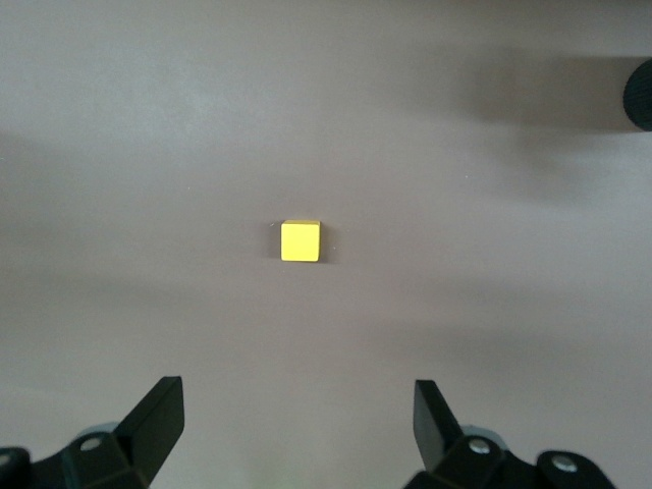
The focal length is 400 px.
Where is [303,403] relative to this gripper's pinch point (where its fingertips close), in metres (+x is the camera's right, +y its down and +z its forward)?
(-0.029, 0.190, 0.457)

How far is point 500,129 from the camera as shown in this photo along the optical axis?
535 mm

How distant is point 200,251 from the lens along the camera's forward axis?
22.89 inches

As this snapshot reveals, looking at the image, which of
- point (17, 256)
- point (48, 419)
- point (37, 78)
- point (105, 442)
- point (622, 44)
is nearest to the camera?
point (105, 442)

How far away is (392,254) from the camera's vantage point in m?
0.572

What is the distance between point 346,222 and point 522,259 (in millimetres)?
259

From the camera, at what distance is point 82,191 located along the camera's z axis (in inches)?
22.45

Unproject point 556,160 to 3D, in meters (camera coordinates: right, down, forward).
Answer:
(0.315, -0.118, 0.540)

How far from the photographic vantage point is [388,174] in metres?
0.552

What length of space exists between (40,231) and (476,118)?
2.137ft

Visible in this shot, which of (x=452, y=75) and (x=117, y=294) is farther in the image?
(x=117, y=294)

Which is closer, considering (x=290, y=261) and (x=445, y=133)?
(x=445, y=133)

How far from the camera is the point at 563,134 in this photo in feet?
1.750

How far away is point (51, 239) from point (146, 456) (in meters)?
0.592

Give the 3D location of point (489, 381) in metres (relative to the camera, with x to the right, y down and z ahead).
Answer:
(0.248, 0.209, 0.604)

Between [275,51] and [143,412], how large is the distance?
1.675 ft

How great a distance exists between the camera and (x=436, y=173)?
1.801ft

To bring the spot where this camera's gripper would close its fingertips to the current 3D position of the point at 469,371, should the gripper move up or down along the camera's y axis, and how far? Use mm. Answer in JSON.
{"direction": "down", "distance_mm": 132}

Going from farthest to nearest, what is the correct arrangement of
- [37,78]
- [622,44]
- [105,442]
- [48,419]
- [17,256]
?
[48,419] > [17,256] > [37,78] > [622,44] > [105,442]

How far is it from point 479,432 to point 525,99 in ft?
1.648

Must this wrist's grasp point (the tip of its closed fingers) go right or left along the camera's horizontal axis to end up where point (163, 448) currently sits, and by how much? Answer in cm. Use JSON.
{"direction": "left", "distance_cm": 4.4}

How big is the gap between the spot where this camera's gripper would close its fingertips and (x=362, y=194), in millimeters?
420

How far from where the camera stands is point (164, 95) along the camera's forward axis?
21.32 inches

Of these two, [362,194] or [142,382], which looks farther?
[142,382]

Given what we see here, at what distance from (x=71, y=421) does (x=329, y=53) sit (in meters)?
0.700

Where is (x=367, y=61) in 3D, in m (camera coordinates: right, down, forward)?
(0.052, -0.247, 0.525)

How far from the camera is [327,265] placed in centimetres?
57.9
